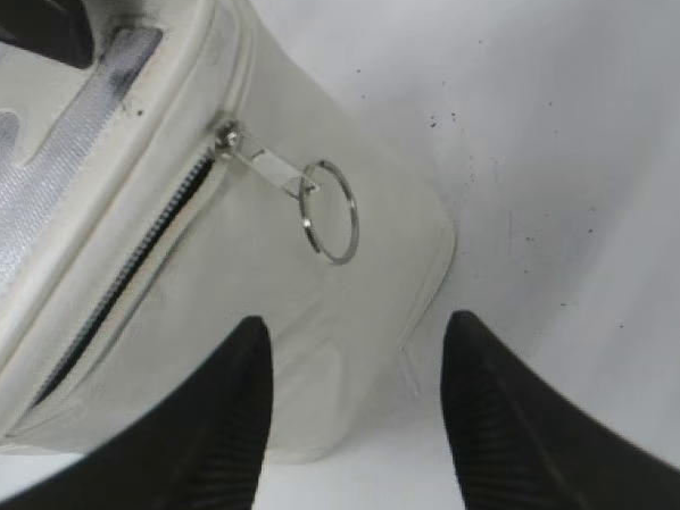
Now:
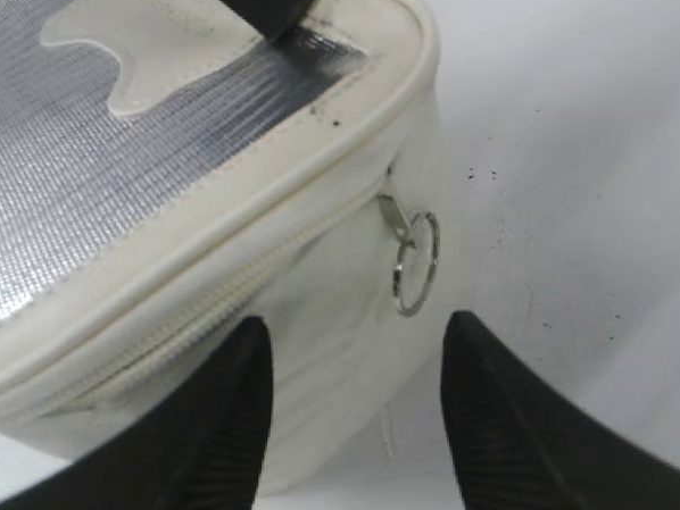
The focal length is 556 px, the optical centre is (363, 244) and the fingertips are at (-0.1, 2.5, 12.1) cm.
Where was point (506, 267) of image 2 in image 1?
[482, 198]
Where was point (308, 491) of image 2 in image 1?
[351, 447]
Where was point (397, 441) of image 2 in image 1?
[416, 382]
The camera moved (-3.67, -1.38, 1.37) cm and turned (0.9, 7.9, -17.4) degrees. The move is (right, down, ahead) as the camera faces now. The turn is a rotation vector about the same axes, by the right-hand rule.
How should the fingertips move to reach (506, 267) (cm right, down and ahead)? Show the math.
Same point in image 1: (482, 198)
Lens distortion: small
Corrected for the turn = (482, 198) rotated by (-0.9, -7.9, 17.4) degrees = (411, 233)
Parallax in x = 411 - 506 = -95 px
Pixels from centre = 411 - 363 = 48 px
Depth = (focal length * move right - pixels from centre * move ahead) / parallax = (556 * (-3.67) - 48 * 1.37) / (-95) = (-2040.52 - 65.76) / (-95) = -2106.28 / (-95) = 22.2 cm
Right of the camera = (x - centre x) * depth / focal length = (506 - 363) * 22.2 / 556 = 5.7 cm
Down from the camera = (y - centre y) * depth / focal length = (267 - 244) * 22.2 / 556 = 0.9 cm
From the fingertips = (right, down, depth) - fingertips = (5.7, 0.9, 22.2) - (-0.1, 2.5, 12.1) = (5.8, -1.6, 10.1) cm
Would the fingertips close on that exact spot? no
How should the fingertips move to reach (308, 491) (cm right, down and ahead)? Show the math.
Same point in image 1: (351, 447)
Lens distortion: small
Corrected for the turn = (351, 447) rotated by (-0.9, -7.9, 17.4) degrees = (211, 436)
Parallax in x = 211 - 308 = -97 px
Pixels from centre = 211 - 363 = -152 px
Depth = (focal length * move right - pixels from centre * move ahead) / parallax = (556 * (-3.67) - (-152) * 1.37) / (-97) = (-2040.52 - (-208.24)) / (-97) = -1832.28 / (-97) = 18.9 cm
Right of the camera = (x - centre x) * depth / focal length = (308 - 363) * 18.9 / 556 = -1.9 cm
Down from the camera = (y - centre y) * depth / focal length = (491 - 244) * 18.9 / 556 = 8.4 cm
From the fingertips = (right, down, depth) - fingertips = (-1.9, 8.4, 18.9) - (-0.1, 2.5, 12.1) = (-1.8, 5.9, 6.8) cm
Would the fingertips close on that exact spot? no
